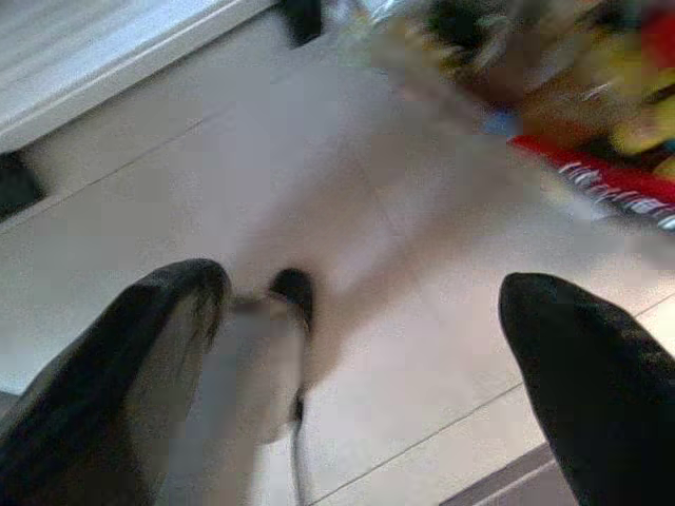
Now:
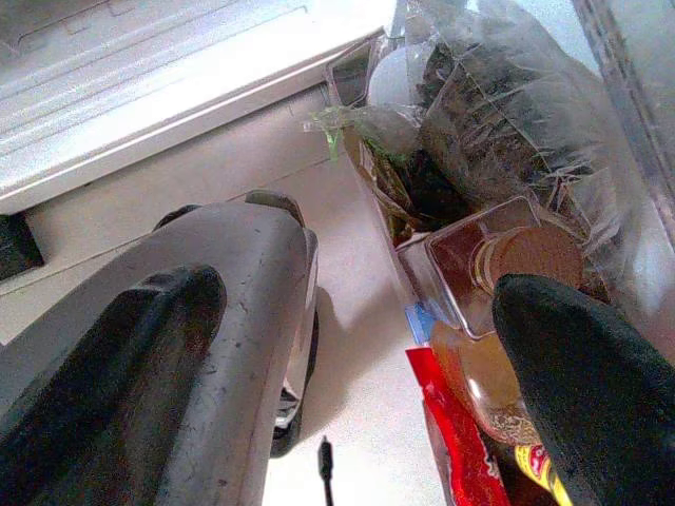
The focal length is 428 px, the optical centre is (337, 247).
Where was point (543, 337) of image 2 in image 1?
on the gripper
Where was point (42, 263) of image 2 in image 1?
[43, 196]
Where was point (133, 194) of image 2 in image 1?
[120, 122]
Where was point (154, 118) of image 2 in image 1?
[132, 47]
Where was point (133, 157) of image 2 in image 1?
[116, 88]
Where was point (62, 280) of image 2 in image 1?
[67, 208]
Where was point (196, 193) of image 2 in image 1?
[175, 115]
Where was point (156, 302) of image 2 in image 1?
on the gripper
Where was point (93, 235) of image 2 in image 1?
[89, 164]
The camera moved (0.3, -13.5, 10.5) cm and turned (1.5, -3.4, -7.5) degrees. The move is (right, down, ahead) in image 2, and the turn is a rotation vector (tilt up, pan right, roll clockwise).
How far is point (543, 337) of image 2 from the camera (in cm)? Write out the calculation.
Match in image 1: it moves with the camera, so can't triangulate
Estimated depth: about 8.3 cm
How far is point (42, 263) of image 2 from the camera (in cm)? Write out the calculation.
Match in image 1: (43, 196)
Lens distortion: small
With the camera's turn undone = (43, 196) rotated by (-1.5, 3.4, 7.5) degrees = (88, 174)
Shift in y = 174 - 263 = -89 px
Pixels from centre = 174 - 247 = -73 px
Depth = (focal length * move down - pixels from centre * move ahead) / shift = (428 * (-13.5) - (-73) * 10.5) / (-89) = (-5778 - (-766.5)) / (-89) = -5011.5 / (-89) = 56.3 cm
